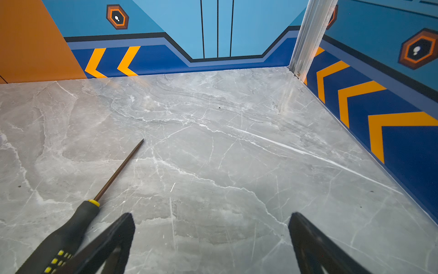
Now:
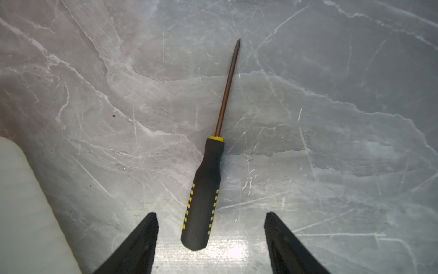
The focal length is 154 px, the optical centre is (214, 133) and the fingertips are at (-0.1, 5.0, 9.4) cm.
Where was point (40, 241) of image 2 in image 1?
out of view
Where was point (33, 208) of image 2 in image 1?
out of view
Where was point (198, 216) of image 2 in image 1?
out of view
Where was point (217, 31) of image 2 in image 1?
[133, 135]
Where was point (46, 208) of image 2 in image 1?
out of view
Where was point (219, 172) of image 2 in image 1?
[82, 239]
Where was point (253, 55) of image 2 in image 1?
[150, 148]
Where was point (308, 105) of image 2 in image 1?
[180, 180]
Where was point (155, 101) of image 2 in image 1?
[63, 175]
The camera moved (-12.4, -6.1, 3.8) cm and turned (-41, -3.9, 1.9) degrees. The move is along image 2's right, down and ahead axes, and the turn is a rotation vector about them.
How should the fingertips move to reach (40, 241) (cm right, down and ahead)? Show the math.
Match in image 1: out of view, so can't triangulate
Depth by eye ≈ 14.4 cm
Right of the camera ≈ -16.4 cm
Down from the camera ≈ 9.5 cm
Offset = (right, down, depth) − fingertips = (-16.4, 9.5, 14.4) − (-0.1, 5.0, 9.4) = (-16.3, 4.5, 5.0) cm
Is that point where the fingertips would close? no
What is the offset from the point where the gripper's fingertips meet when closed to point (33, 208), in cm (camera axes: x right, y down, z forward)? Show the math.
Match in image 1: out of view, so can't triangulate
Depth by eye ≈ 15.3 cm
Right of the camera ≈ -18.1 cm
Down from the camera ≈ 7.0 cm
Offset = (right, down, depth) − fingertips = (-18.1, 7.0, 15.3) − (-0.1, 5.0, 9.4) = (-18.0, 2.0, 5.9) cm
Is that point where the fingertips would close? no
